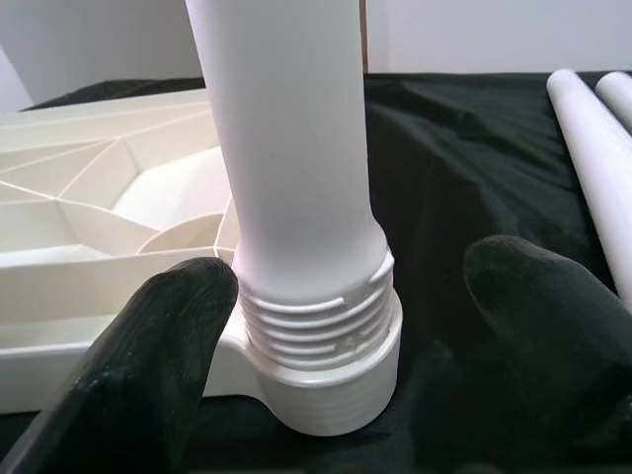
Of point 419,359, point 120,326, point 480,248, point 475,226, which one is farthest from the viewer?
point 475,226

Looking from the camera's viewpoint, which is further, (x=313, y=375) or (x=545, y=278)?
(x=313, y=375)

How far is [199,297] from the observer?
7.7 centimetres

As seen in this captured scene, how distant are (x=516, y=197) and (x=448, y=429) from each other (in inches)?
7.17

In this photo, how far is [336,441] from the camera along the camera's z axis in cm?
13.3

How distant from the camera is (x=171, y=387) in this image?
6.6 centimetres

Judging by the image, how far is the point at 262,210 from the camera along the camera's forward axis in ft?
0.31

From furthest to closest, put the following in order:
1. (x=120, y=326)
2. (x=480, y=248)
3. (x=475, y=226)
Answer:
(x=475, y=226) → (x=480, y=248) → (x=120, y=326)

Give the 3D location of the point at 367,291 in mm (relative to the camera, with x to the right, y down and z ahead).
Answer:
(14, 17, 113)

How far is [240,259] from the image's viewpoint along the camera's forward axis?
113 mm

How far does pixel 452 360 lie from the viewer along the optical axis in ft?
0.51

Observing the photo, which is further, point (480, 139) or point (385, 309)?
point (480, 139)

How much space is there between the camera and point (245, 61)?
78 mm

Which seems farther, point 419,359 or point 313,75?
point 419,359

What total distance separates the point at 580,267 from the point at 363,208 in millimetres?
50

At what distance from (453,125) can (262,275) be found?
13.21 inches

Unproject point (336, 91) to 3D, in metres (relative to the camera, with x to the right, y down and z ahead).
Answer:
(0.004, -0.029, 0.084)

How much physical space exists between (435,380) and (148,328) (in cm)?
11.8

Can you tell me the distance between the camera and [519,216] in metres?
0.24

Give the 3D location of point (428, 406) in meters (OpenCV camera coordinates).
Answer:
(0.039, 0.062, 0.141)

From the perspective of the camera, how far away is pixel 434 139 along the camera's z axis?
1.185 ft

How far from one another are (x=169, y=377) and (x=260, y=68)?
0.06m

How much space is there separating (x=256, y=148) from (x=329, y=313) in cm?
4.8
